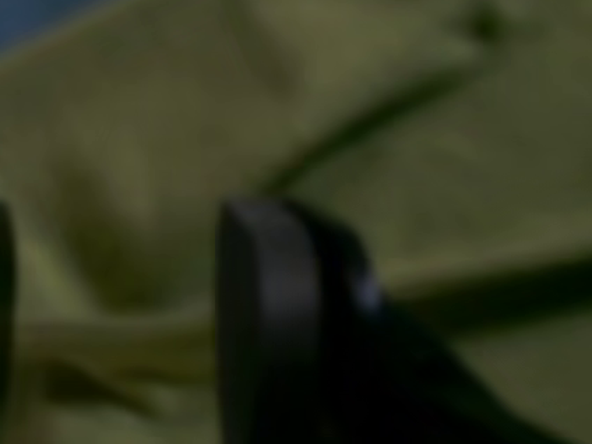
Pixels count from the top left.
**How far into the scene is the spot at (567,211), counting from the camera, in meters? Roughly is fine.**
0.20

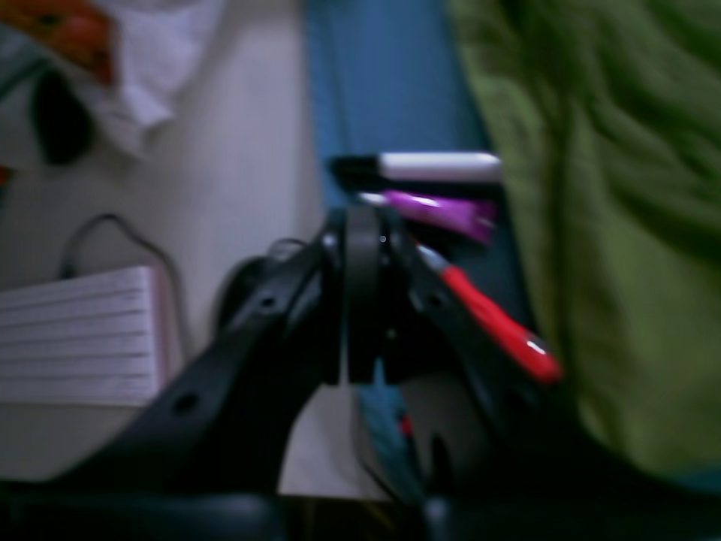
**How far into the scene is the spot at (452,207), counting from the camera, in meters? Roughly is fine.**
0.25

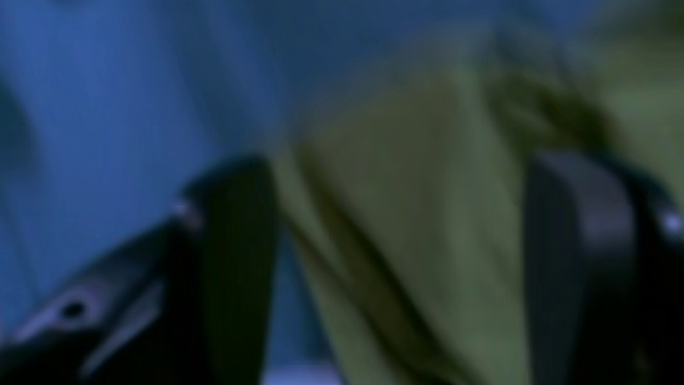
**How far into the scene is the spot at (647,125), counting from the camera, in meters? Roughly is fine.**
0.24

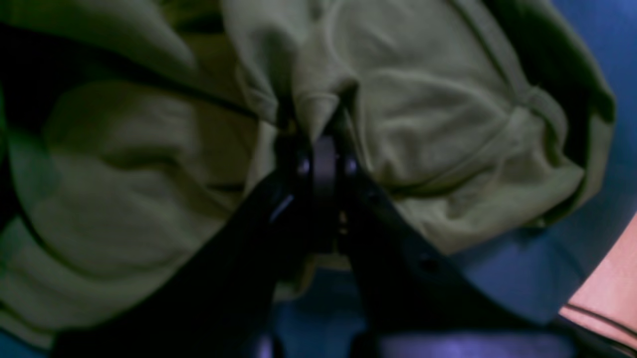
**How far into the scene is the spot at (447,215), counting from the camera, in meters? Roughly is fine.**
0.13

